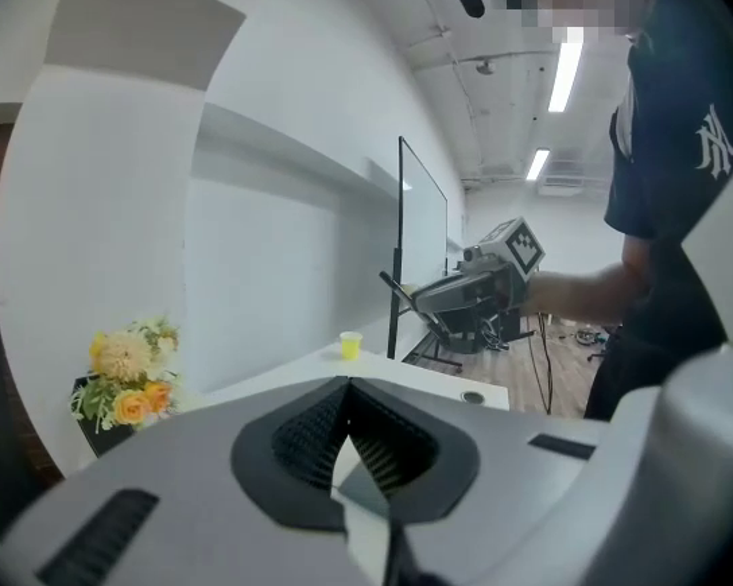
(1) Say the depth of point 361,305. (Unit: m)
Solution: 1.272 metres
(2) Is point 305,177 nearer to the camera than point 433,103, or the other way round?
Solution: point 305,177
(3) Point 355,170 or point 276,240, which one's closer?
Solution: point 276,240
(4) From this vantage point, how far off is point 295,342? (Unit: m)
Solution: 0.849 metres
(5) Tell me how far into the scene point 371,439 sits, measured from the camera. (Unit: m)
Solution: 0.089 metres
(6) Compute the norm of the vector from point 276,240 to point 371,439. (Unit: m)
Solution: 0.753 metres
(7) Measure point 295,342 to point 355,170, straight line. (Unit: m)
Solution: 0.819 metres
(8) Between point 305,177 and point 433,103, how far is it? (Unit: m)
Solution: 2.524 metres
